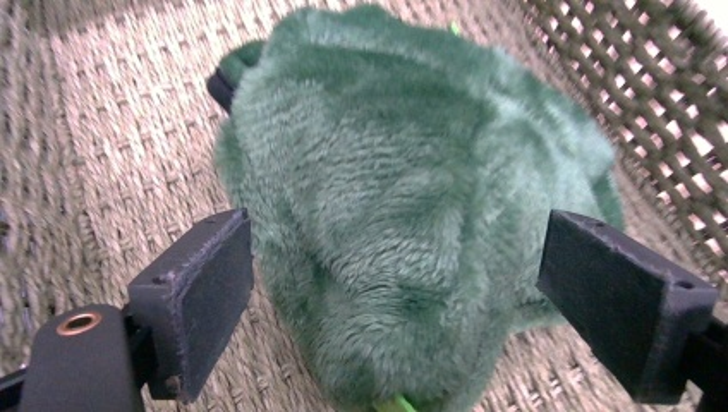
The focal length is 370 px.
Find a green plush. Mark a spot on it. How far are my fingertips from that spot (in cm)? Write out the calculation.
Where the fingertips would meet: pixel (395, 230), depth: about 11.4 cm
Green plush: pixel (412, 215), depth: about 10.1 cm
Ahead = object depth - fingertip depth = 10.1 - 11.4 = -1.3 cm
Right of the fingertips: about 0.4 cm
Down from the fingertips: about -0.5 cm
Straight-line distance = sqrt(ahead^2 + right^2 + down^2) = sqrt((-1.3)^2 + 0.4^2 + (-0.5)^2) = 1.4 cm
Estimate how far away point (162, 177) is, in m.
0.18
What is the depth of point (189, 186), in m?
0.18
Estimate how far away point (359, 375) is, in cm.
10.0
